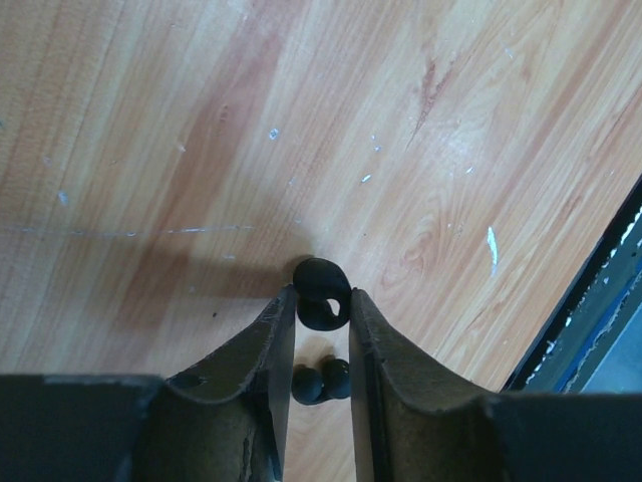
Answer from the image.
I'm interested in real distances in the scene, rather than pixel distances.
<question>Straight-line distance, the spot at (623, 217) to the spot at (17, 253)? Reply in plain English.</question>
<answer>34.1 centimetres or so.</answer>
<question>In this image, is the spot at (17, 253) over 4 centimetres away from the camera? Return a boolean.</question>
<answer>True</answer>
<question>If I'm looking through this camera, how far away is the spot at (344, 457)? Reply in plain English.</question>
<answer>Depth: 22.9 centimetres.</answer>
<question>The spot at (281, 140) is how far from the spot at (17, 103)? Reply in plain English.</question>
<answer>It comes to 6.4 centimetres.</answer>
